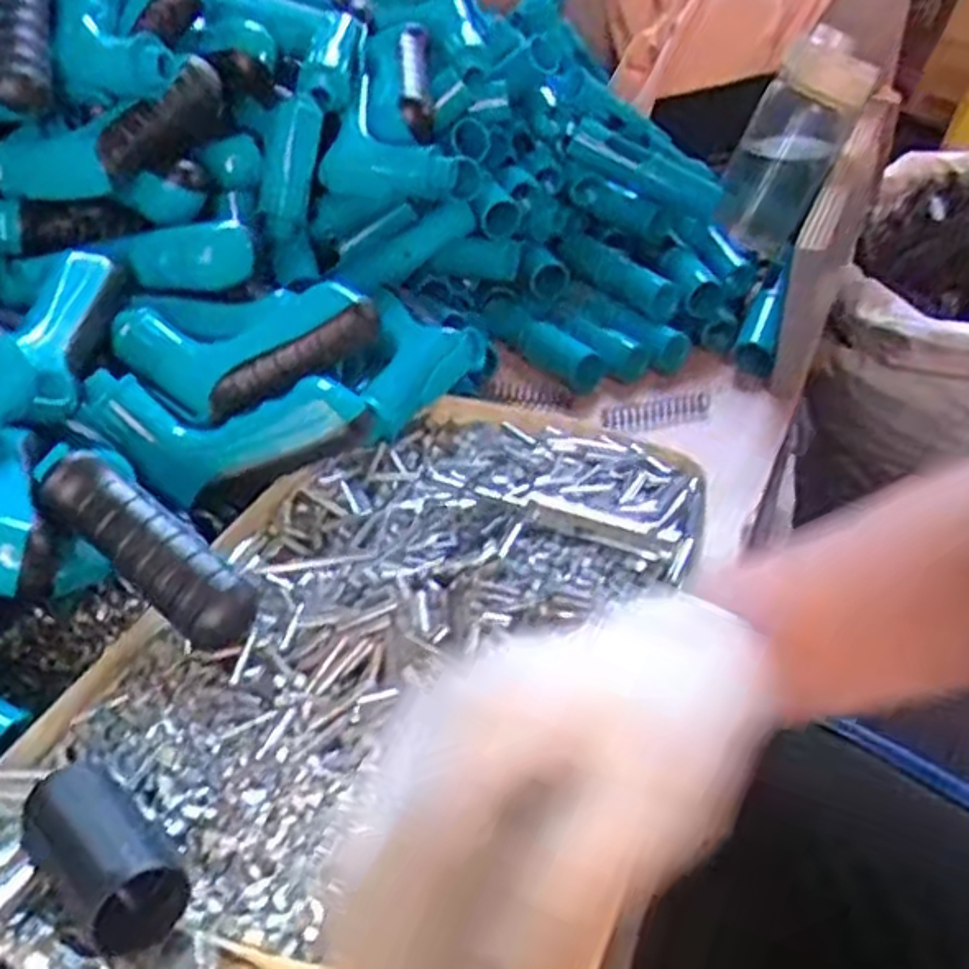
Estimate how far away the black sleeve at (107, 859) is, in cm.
32.8
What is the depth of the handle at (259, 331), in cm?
54.1
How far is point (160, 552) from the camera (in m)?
0.419
